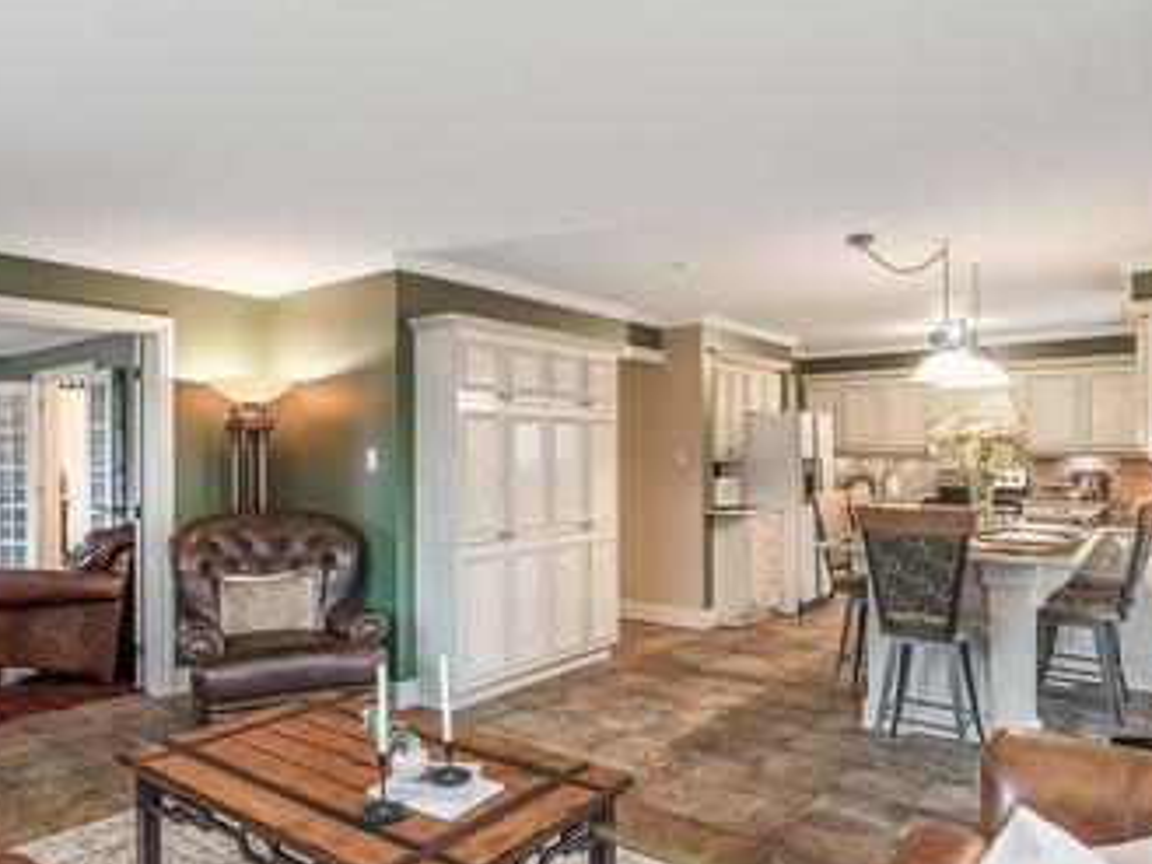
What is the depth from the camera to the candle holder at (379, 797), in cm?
198.4
